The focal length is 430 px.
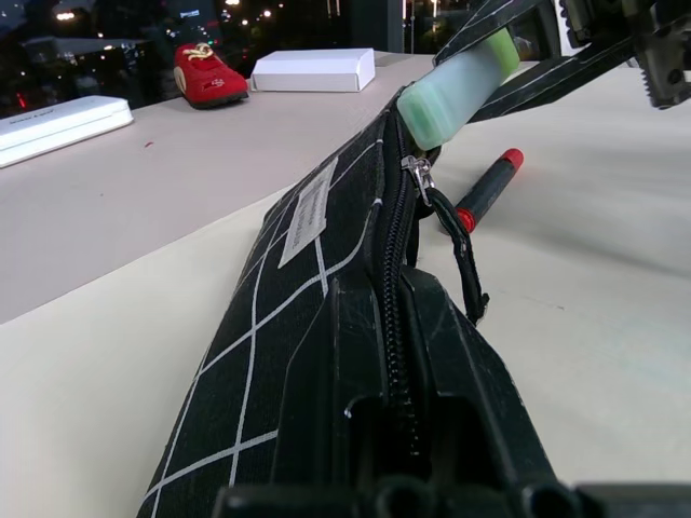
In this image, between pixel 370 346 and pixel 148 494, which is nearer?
pixel 370 346

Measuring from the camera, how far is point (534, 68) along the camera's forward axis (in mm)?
181

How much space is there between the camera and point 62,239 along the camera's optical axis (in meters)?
0.29

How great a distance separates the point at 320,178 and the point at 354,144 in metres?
0.02

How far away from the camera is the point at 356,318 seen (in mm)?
69

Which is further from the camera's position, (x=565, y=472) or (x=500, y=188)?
(x=500, y=188)

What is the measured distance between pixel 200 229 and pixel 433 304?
0.808ft

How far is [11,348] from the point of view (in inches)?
8.05

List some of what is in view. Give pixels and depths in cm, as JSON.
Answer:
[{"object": "red marker", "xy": [487, 193], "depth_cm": 27.6}]

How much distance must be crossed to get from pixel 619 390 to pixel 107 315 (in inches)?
9.46

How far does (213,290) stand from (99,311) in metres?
0.06

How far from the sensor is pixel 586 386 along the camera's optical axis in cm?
16.4

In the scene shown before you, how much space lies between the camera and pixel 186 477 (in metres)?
0.12

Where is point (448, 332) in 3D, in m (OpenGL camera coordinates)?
(0.016, -0.011, -0.067)

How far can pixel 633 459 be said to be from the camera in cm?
14.1

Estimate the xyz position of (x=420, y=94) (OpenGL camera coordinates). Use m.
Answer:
(0.025, 0.056, -0.141)

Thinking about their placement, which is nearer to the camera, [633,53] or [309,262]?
[309,262]

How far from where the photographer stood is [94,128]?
0.51 metres
